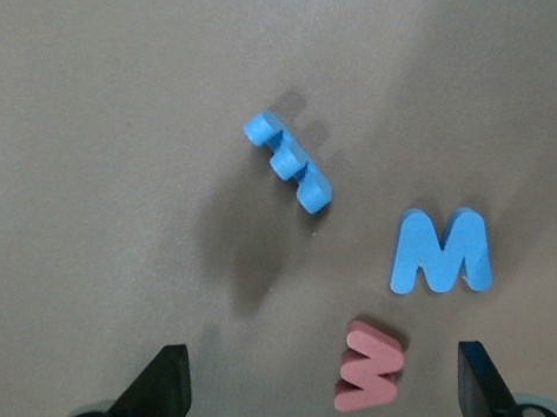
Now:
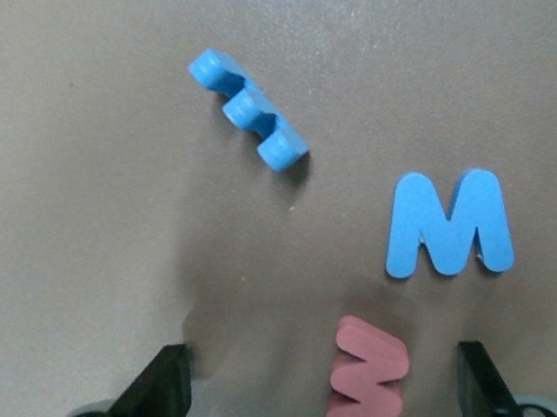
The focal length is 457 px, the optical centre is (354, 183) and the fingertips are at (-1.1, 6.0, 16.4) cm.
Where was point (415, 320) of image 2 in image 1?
[412, 325]
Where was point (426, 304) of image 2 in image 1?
[421, 313]
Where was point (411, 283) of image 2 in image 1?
[410, 297]
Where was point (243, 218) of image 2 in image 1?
[272, 241]
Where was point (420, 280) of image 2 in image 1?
[417, 295]
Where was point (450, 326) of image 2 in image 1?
[440, 331]
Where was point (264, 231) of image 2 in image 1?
[290, 252]
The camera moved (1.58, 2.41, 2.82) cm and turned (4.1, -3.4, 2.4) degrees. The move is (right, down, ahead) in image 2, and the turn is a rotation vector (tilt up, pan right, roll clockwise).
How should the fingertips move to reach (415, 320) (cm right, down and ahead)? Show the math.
Same point in image 1: (412, 325)
Lens distortion: small
With the camera's turn undone = (412, 325) rotated by (-4.1, 3.4, -2.4) degrees = (448, 360)
Disparity in y = 360 − 320 = 40 px
Pixels from centre = 360 − 183 = 177 px
Depth = (focal length × move down − pixels from centre × move ahead) ÷ disparity = (457 × 2.41 − 177 × 2.82) ÷ 40 = (1101.37 − 499.14) ÷ 40 = 602.23 ÷ 40 = 15.1 cm
Right of the camera = (x − centre x) × depth ÷ focal length = (415 − 354) × 15.1 ÷ 457 = 2.0 cm
Down from the camera = (y − centre y) × depth ÷ focal length = (320 − 183) × 15.1 ÷ 457 = 4.5 cm
Offset = (right, down, depth) − fingertips = (2.0, 4.5, 15.1) − (-1.1, 6.0, 16.4) = (3.1, -1.5, -1.3) cm
Between the fingers? maybe
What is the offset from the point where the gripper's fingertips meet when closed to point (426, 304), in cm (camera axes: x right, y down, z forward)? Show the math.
Same point in image 1: (421, 313)
Lens distortion: small
With the camera's turn undone = (421, 313) rotated by (-4.1, 3.4, -2.4) degrees = (457, 347)
Disparity in y = 347 − 304 = 43 px
Pixels from centre = 347 − 183 = 164 px
Depth = (focal length × move down − pixels from centre × move ahead) ÷ disparity = (457 × 2.41 − 164 × 2.82) ÷ 43 = (1101.37 − 462.48) ÷ 43 = 638.89 ÷ 43 = 14.9 cm
Right of the camera = (x − centre x) × depth ÷ focal length = (426 − 354) × 14.9 ÷ 457 = 2.3 cm
Down from the camera = (y − centre y) × depth ÷ focal length = (304 − 183) × 14.9 ÷ 457 = 3.9 cm
Offset = (right, down, depth) − fingertips = (2.3, 3.9, 14.9) − (-1.1, 6.0, 16.4) = (3.4, -2.1, -1.5) cm
Between the fingers? no
